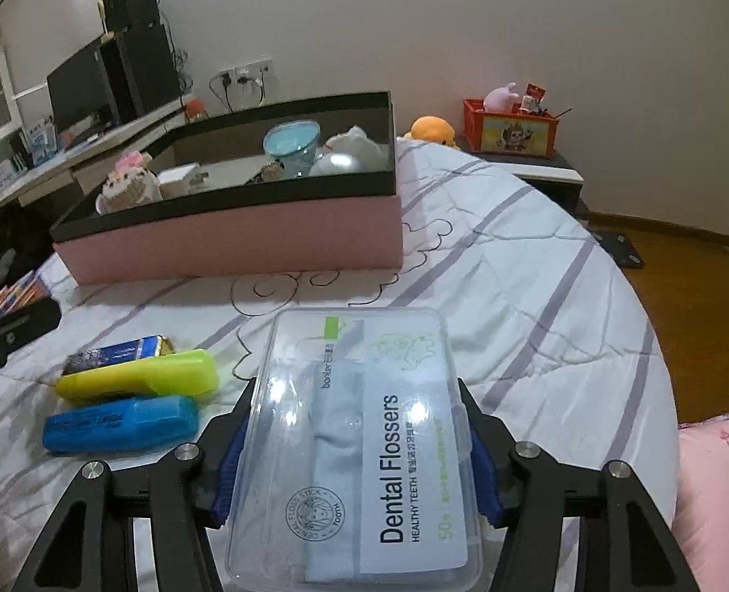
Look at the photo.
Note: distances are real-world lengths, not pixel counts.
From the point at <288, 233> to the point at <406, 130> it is 124.8 cm.
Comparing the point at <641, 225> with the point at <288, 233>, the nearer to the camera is the point at <288, 233>.
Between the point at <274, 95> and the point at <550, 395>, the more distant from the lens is the point at <274, 95>.
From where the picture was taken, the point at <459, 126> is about 120.3 cm away.
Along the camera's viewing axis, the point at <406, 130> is 124.0 cm out.
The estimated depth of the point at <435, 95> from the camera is 112.7 cm.
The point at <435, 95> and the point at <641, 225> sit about 128.2 cm from each other.
